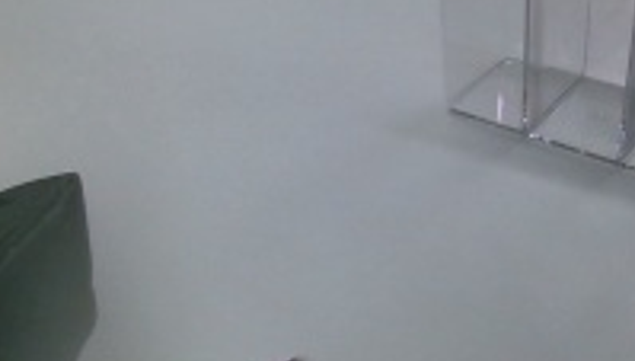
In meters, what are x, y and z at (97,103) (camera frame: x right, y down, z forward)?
(-0.115, -0.040, 0.368)

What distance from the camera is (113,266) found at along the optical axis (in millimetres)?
265

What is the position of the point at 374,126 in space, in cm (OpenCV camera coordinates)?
(2.7, -2.5, 31.4)

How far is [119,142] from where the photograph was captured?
0.33 m

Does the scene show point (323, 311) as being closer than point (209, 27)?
Yes

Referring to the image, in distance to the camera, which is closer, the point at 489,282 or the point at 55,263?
the point at 55,263

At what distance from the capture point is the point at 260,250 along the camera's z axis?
10.25 inches

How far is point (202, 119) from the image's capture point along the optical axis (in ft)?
1.11

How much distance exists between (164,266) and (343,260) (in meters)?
0.07

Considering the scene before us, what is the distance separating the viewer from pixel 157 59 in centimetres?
39.9

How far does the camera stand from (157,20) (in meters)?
0.44

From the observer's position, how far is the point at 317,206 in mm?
275

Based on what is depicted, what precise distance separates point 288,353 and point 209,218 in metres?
0.08

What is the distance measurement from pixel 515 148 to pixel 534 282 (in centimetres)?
7.7

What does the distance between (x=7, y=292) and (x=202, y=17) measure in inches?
15.09

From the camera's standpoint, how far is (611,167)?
0.876 feet

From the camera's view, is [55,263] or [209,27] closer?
[55,263]

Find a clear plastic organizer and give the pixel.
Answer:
(630, 14)
